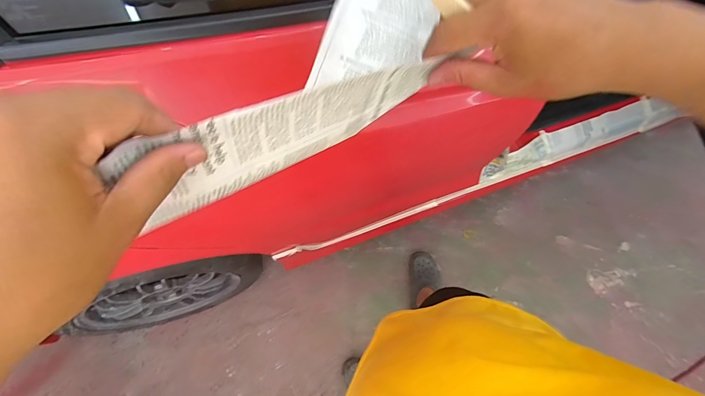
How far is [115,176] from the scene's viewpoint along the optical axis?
0.175 metres

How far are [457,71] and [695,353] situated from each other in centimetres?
172.1

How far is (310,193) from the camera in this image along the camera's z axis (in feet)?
3.590

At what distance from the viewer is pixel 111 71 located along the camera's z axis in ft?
1.498

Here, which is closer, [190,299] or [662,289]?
[190,299]

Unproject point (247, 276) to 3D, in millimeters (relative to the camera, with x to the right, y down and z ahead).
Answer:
(-349, 263, 1133)

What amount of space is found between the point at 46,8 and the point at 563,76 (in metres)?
1.436

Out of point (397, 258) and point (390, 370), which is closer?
point (390, 370)

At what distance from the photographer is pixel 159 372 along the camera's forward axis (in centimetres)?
124.3

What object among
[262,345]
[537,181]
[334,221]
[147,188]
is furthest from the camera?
[537,181]

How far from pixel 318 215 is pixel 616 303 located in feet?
4.010

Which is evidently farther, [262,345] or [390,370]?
[262,345]

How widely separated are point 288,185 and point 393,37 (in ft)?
2.581

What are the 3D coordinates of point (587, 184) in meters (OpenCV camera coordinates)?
(1.025, -0.060, 1.481)

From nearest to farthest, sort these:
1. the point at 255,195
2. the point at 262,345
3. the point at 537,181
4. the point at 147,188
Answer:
the point at 147,188 → the point at 255,195 → the point at 262,345 → the point at 537,181

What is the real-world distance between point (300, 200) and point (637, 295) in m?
1.375

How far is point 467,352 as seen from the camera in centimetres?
31.1

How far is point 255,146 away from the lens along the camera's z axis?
0.776ft

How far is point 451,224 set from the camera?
143.0 cm

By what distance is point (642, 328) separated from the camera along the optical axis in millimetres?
1306

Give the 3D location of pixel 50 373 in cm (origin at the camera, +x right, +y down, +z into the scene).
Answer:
(-110.3, 64.3, 124.1)

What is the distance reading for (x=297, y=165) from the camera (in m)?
1.052

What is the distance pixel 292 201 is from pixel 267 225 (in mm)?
106
